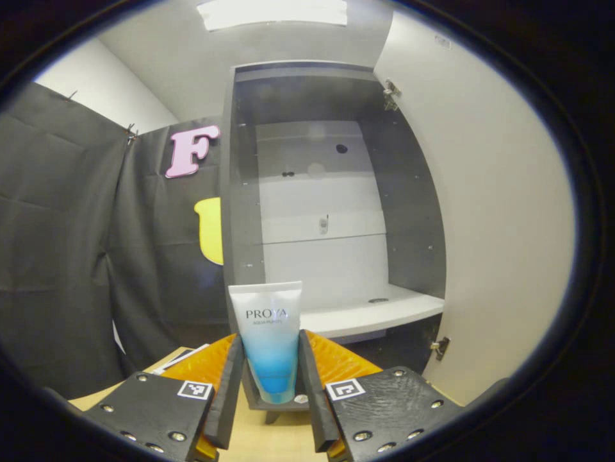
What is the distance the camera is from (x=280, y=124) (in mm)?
654

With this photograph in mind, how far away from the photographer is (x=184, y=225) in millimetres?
784

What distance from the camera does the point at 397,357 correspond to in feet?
1.323

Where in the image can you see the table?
[270, 443]

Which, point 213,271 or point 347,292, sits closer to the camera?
point 347,292

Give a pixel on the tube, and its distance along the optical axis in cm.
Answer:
(268, 340), 12.2 cm

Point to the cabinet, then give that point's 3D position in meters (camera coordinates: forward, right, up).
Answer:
(334, 212), at (0.611, 0.083, 0.064)

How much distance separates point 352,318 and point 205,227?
2.338 feet

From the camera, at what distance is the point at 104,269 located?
1.943 feet

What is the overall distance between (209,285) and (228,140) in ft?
2.278

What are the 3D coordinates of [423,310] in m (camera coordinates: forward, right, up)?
(0.285, 0.206, -0.149)

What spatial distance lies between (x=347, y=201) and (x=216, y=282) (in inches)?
24.45

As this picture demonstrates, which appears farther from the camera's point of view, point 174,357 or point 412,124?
point 174,357

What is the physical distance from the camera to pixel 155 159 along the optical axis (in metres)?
0.826

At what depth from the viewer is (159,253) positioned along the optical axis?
73.8cm

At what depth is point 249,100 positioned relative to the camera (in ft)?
1.489

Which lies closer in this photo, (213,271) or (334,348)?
(334,348)

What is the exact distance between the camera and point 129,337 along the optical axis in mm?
612

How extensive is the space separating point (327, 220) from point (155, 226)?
0.773 m

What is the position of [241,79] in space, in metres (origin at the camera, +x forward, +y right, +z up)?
(0.345, -0.134, 0.419)
